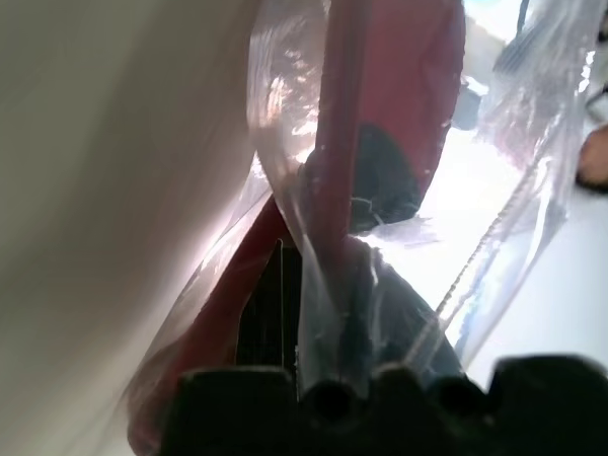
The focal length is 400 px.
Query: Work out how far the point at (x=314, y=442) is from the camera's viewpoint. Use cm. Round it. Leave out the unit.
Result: 5
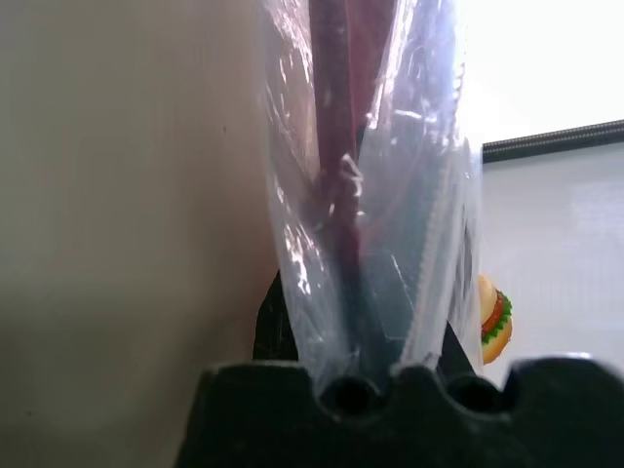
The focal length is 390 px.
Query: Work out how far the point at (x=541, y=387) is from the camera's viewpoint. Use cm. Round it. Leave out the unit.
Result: 5
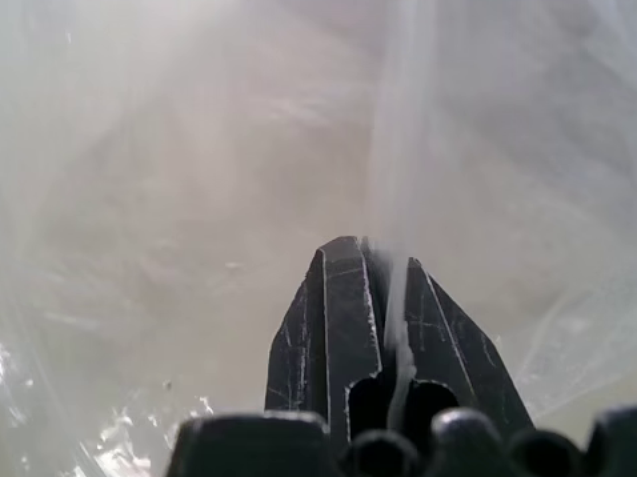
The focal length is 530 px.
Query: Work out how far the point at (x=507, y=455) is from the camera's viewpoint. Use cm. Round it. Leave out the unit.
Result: 6
